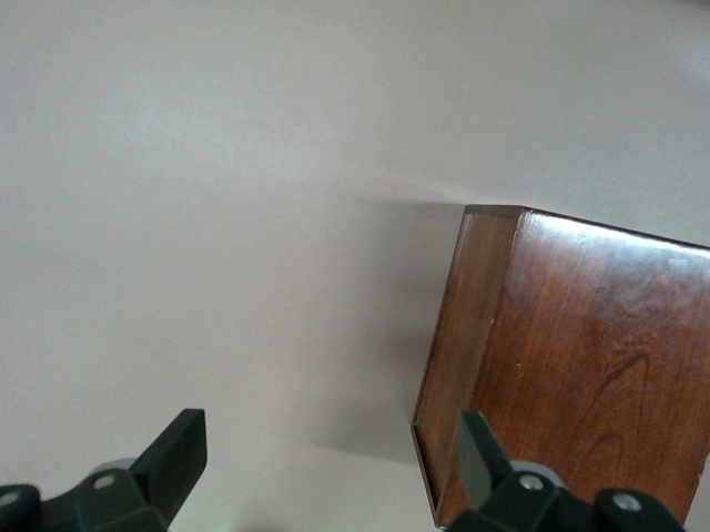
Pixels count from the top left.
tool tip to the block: 13 inches
